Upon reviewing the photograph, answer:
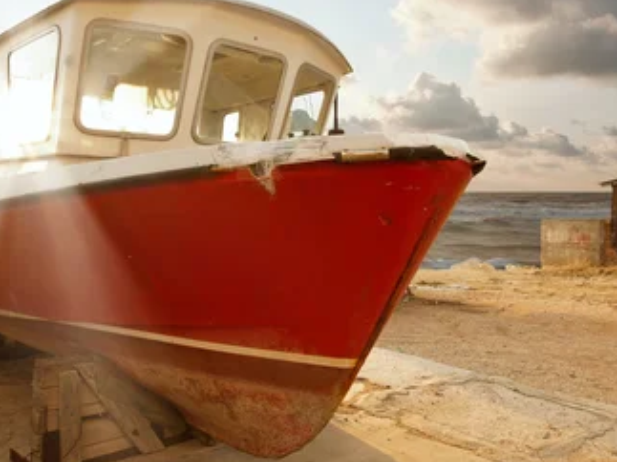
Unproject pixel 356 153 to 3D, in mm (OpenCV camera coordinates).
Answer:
(205, -333, 2392)

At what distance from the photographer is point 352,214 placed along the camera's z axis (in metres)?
2.53

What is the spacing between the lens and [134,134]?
12.8 ft

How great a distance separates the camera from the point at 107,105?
394 cm

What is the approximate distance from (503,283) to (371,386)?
1148 centimetres

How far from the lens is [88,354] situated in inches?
151

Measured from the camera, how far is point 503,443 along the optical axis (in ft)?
12.9

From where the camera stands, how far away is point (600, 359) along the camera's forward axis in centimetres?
683

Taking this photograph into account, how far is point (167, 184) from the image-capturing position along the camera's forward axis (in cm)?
281

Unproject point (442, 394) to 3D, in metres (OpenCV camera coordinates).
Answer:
(1.19, 1.45, 4.99)

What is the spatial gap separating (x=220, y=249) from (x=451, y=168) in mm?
1177

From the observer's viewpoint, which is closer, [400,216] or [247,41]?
[400,216]

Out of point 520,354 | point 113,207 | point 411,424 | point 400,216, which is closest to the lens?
point 400,216

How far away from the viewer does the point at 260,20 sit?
4009 millimetres

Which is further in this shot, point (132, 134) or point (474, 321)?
point (474, 321)

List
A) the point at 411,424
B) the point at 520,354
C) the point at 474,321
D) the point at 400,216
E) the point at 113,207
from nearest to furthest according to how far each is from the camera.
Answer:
the point at 400,216
the point at 113,207
the point at 411,424
the point at 520,354
the point at 474,321

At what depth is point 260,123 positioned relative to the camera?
4338 millimetres

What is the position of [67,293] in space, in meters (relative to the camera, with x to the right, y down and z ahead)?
(-1.49, 0.38, 3.54)

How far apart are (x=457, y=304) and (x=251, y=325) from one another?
30.4 feet

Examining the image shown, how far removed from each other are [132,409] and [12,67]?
9.36ft

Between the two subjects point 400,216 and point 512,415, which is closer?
point 400,216

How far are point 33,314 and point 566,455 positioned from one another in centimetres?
378

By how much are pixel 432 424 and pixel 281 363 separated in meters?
1.93
